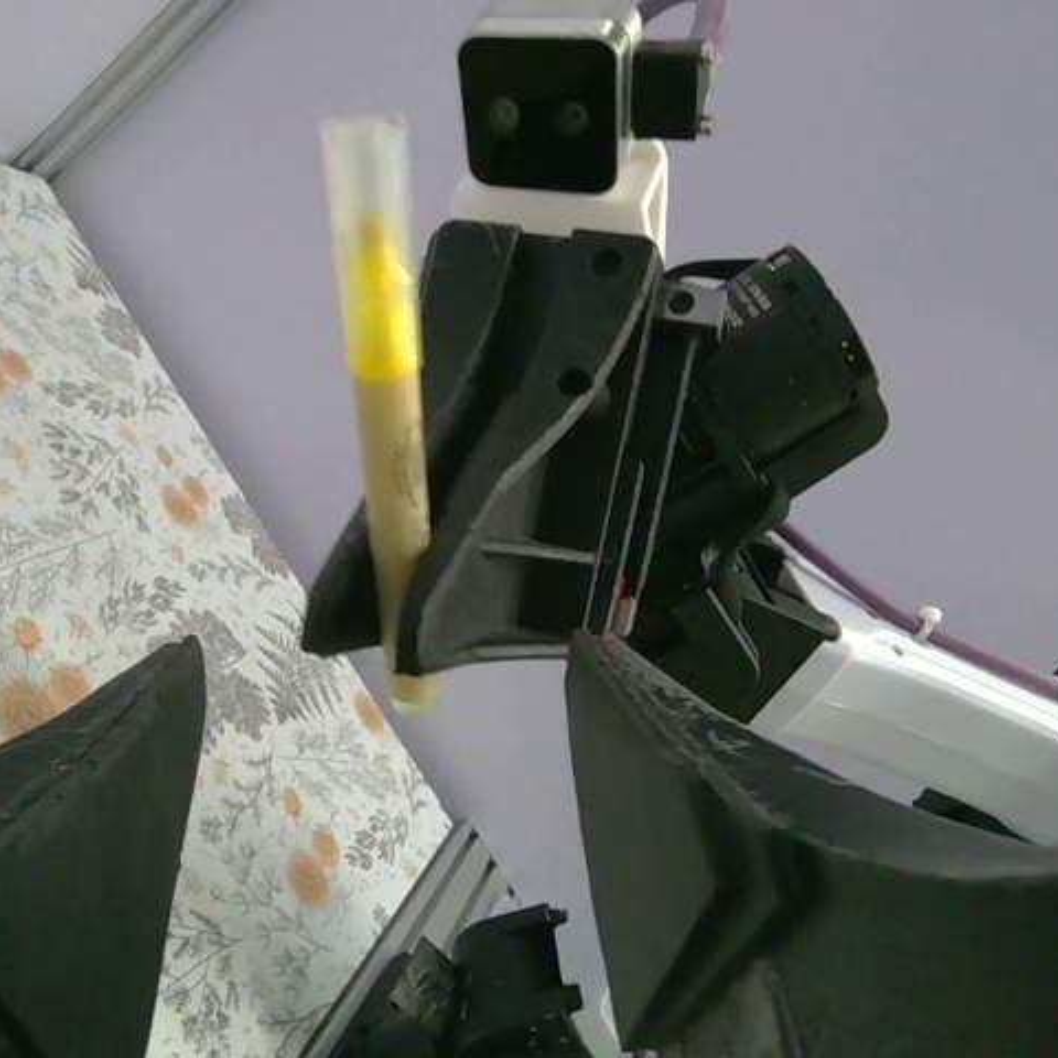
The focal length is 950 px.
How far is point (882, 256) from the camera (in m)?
0.707
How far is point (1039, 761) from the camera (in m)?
0.376
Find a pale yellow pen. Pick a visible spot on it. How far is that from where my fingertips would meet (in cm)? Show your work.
Where the fingertips would meet: pixel (391, 658), depth: about 14.9 cm
Pale yellow pen: pixel (364, 142), depth: about 13.3 cm
Ahead = object depth - fingertip depth = 13.3 - 14.9 = -1.6 cm
Right of the fingertips: about -0.4 cm
Down from the fingertips: about -7.5 cm
Distance = sqrt(ahead^2 + right^2 + down^2) = sqrt((-1.6)^2 + (-0.4)^2 + (-7.5)^2) = 7.7 cm
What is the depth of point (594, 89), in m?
0.230
